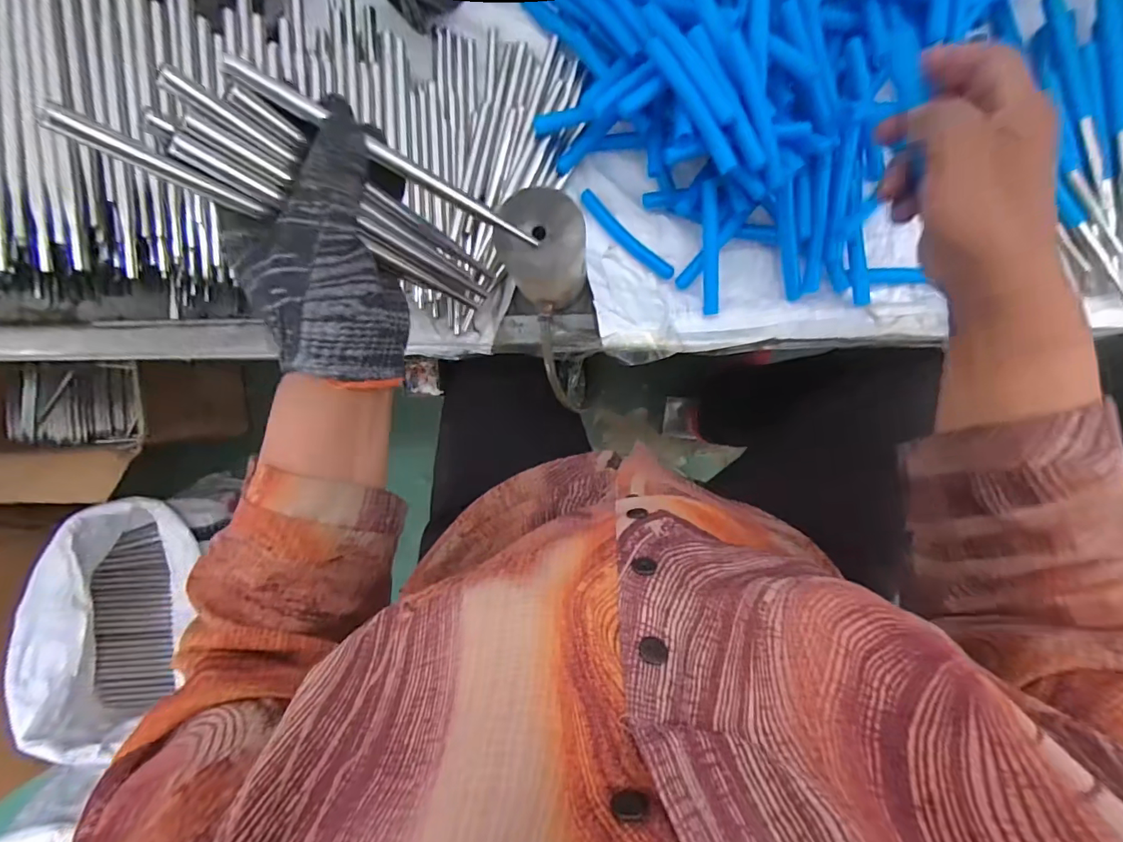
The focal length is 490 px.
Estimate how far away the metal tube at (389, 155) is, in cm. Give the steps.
Opposite edges: (222, 61), (536, 238)
Physical size ≈ 19.5 cm
Size in the image = √((536 − 222)² + (238 − 61)²) = 360 px
Depth = focal length × physical size ÷ size in the image = 490 × 19.5 ÷ 360 = 26.5 cm
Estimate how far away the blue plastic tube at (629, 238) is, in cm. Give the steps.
Opposite edges: (580, 195), (670, 279)
Physical size ≈ 10.9 cm
Size in the image = √((670 − 580)² + (279 − 195)²) = 123 px
Depth = focal length × physical size ÷ size in the image = 490 × 10.9 ÷ 123 = 43.4 cm
